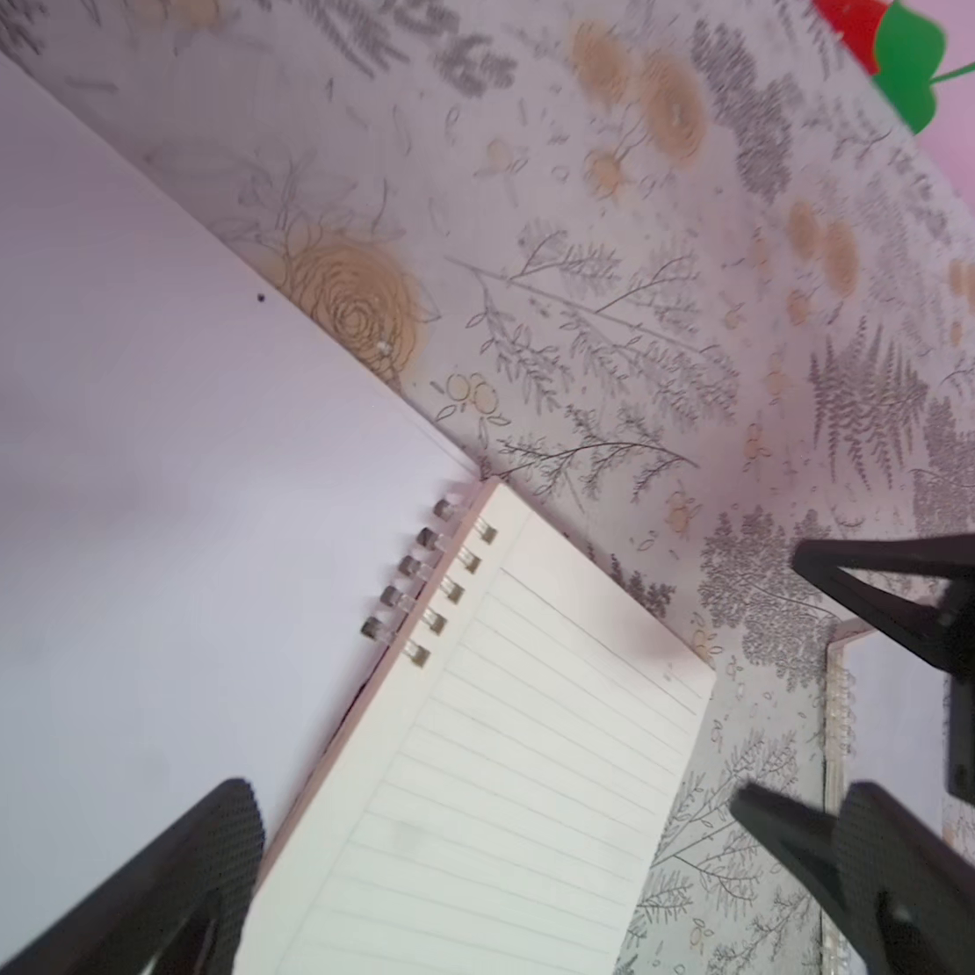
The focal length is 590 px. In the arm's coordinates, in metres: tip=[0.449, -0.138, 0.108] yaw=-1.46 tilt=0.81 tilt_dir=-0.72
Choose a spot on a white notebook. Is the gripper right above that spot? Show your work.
White notebook: at (464, 845)
Where the gripper would land: (367, 670)
Gap right in the picture ≈ 0.033 m
Gap up in the picture ≈ -0.057 m
Picture right, in the arm's axes = (cos(yaw), sin(yaw)) = (cos(-1.46), sin(-1.46)) = (0.111, -0.994)
Picture up, in the arm's axes = (-sin(yaw), cos(yaw)) = (0.994, 0.111)
Move = gap right × picture right + gap up × picture up = 0.033 × (0.111, -0.994) + (-0.057) × (0.994, 0.111) = (-0.053, -0.039) m
Target = tip + move = (0.449, -0.138) + (-0.053, -0.039) = (0.396, -0.177) m
Length of the move = √((-0.053)² + (-0.039)²) = 0.066 m
Lined up (within 0.02 m)? 0.066 ≥ 0.02, so no
